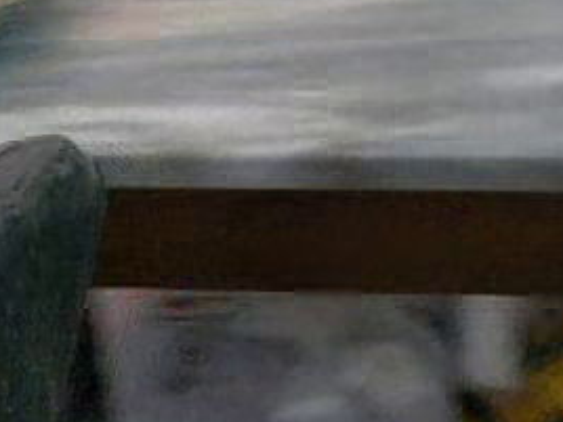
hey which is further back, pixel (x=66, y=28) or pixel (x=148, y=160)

Pixel (x=66, y=28) is more distant.

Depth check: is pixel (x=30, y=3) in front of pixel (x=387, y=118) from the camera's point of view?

No.

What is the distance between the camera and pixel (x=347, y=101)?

I'd estimate 33.9 cm.

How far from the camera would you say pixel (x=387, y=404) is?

Close to 84.3 cm.

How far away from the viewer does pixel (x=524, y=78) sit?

Looks like 35.6 cm.

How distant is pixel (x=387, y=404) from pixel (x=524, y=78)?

They're about 54.4 cm apart.

